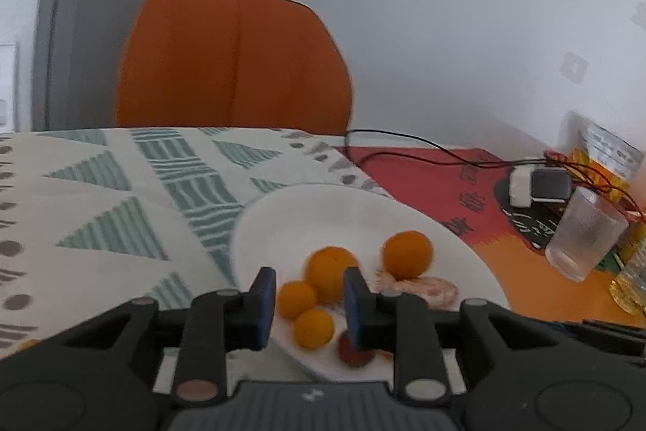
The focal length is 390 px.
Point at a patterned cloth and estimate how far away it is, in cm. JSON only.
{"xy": [23, 237], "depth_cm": 21.0}
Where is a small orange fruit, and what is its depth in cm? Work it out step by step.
Pixel: (408, 254)
Edges: (381, 258), (433, 251)
Size in the image = √((433 − 381)² + (258 − 251)²) = 52 px
Actual size ≈ 4.0 cm
Distance from the camera = focal length × actual size / size in the image = 390 × 4.0 / 52 = 30.0 cm
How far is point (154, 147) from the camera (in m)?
0.366
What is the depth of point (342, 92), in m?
0.770
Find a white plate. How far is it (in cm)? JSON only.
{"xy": [291, 223], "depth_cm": 28.9}
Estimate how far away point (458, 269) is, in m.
0.295
